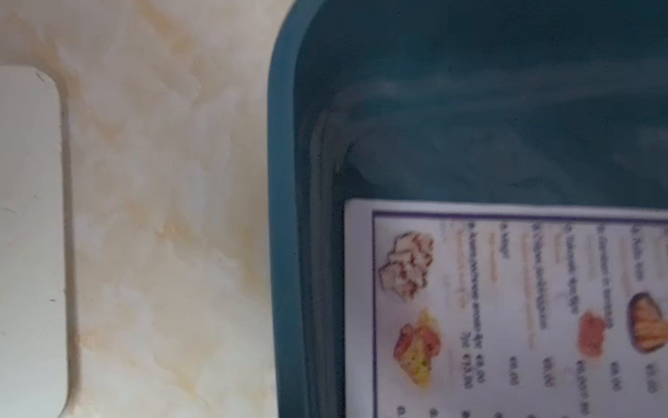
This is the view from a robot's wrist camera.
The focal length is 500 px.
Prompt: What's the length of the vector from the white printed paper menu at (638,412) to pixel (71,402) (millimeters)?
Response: 220 mm

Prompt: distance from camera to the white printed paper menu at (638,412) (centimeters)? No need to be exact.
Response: 22 cm

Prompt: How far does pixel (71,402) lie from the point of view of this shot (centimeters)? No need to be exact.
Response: 18 cm

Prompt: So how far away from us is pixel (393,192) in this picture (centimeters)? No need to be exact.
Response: 22 cm

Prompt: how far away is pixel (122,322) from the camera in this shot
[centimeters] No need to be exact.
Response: 19 cm

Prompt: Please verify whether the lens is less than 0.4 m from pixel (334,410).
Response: yep

